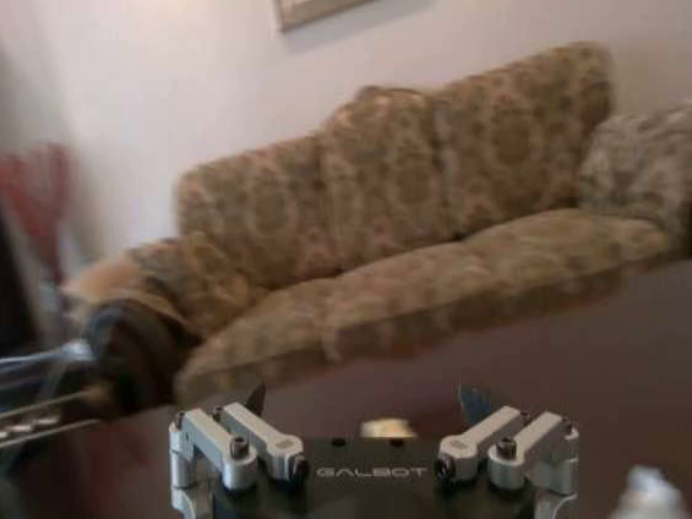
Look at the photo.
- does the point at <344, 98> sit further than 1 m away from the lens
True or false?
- True
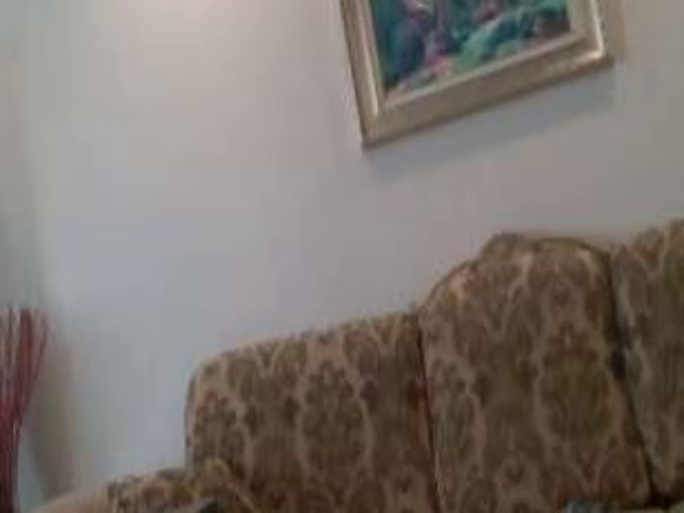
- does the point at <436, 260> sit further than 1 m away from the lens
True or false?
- True
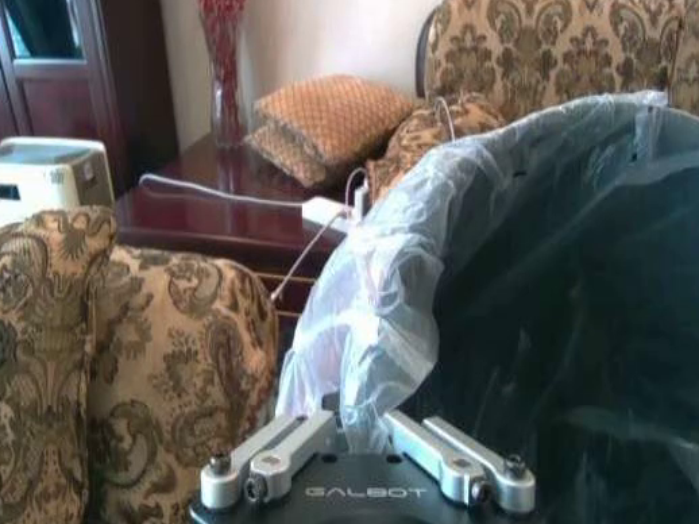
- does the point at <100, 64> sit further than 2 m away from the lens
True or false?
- False
